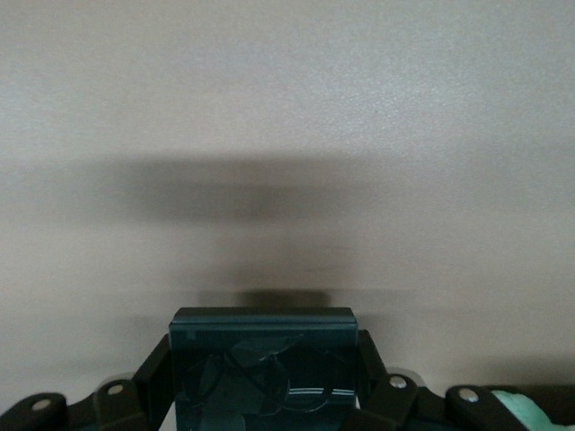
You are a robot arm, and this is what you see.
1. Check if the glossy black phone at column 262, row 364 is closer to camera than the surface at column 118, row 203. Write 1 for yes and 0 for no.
1
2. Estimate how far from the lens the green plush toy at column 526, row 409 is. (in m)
0.156 m
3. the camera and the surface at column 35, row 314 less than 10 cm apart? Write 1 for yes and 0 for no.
0
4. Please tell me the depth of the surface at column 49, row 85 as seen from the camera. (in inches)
5.8 in
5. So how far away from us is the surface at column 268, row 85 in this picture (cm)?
14.4 cm
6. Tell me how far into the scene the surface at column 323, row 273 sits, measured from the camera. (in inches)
6.3 in
